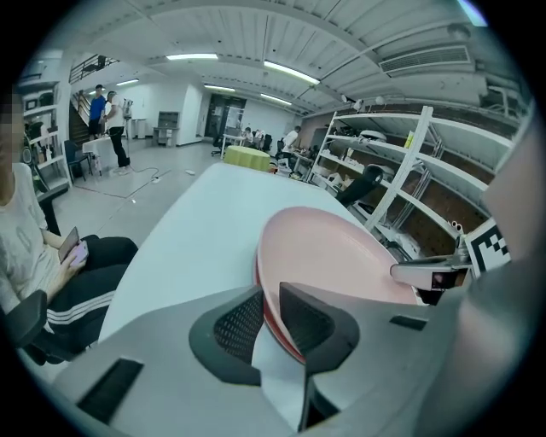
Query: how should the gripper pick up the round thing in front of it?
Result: pinch it by the rim and keep it level
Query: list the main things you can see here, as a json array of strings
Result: ["gripper", "pink plates", "white table", "seated person holding a phone", "white shelves", "people in the background", "table with a yellow-green cover", "stairs", "ceiling lights"]
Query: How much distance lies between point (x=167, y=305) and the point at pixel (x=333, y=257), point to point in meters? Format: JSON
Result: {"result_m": 0.24}
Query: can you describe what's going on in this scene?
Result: a gripper is reaching toward pink dishware on a white table in a big, bright room with a white ceiling. someone sits on the left holding a phone, and there are white shelves full of stuff on the right. more people are standing and sitting farther back.
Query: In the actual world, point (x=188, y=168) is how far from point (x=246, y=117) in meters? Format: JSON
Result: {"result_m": 4.29}
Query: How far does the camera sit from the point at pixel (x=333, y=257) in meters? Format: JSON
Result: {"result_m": 0.19}
